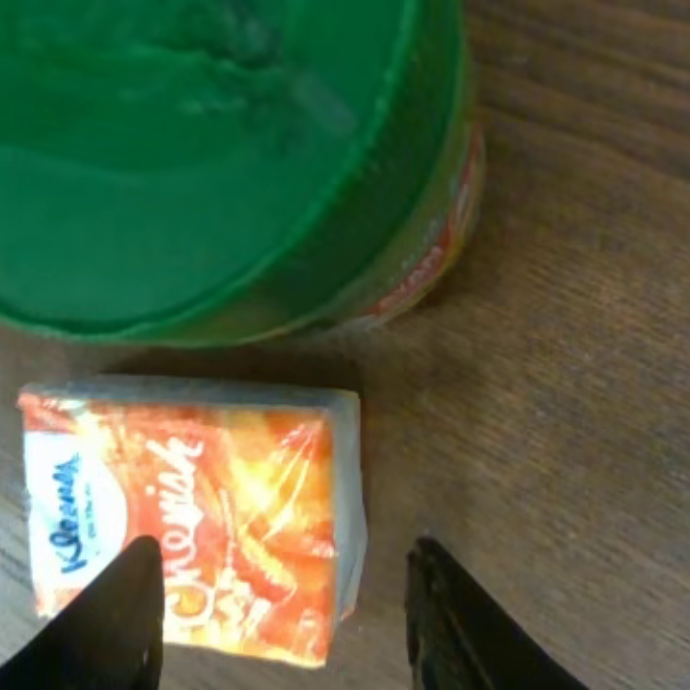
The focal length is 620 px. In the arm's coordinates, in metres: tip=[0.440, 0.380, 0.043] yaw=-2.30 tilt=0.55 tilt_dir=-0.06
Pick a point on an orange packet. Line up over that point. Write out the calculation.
Orange packet: pixel (207, 466)
Where the gripper would land: (316, 531)
Offset right in the picture ≈ -0.021 m
Offset up in the picture ≈ 0.010 m
Picture right, in the arm's axes = (cos(yaw), sin(yaw)) = (cos(-2.30), sin(-2.30)) = (-0.666, -0.746)
Picture up, in the arm's axes = (-sin(yaw), cos(yaw)) = (0.746, -0.666)
Move = offset right * picture right + offset up * picture up = -0.021 * (-0.666, -0.746) + 0.010 * (0.746, -0.666) = (0.021, 0.009) m
Target = tip + move = (0.440, 0.380) + (0.021, 0.009) = (0.461, 0.389) m
Length of the move = sqrt(0.021^2 + 0.009^2) = 0.023 m
Already lined up (within 0.02 m)? 0.023 >= 0.02, so no
